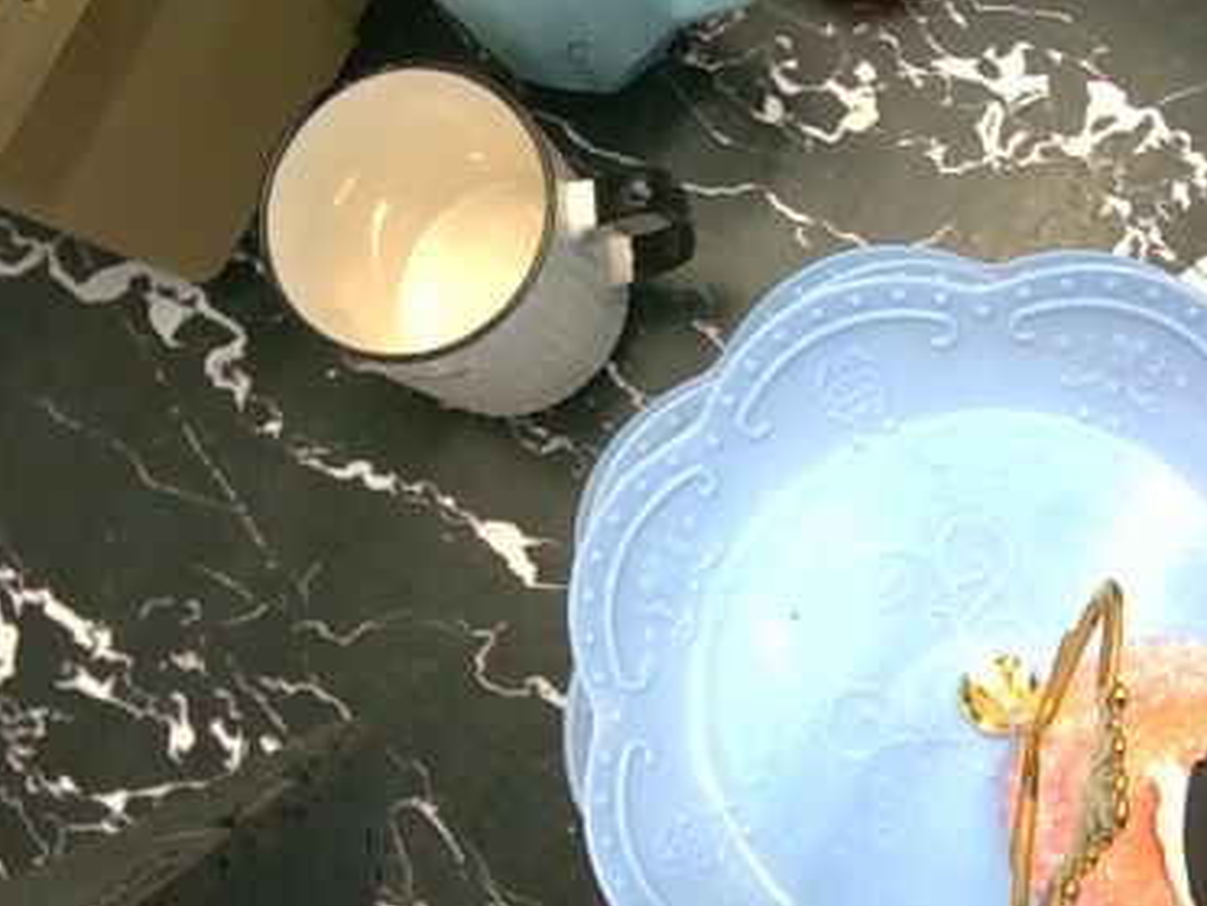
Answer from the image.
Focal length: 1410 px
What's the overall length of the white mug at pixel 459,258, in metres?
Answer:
0.114 m
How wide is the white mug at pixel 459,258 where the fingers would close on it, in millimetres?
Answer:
81 mm
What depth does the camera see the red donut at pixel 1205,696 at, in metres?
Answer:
0.232 m
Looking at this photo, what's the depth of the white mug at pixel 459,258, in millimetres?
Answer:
395 mm
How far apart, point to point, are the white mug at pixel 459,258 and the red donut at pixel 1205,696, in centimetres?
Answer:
25.5 cm
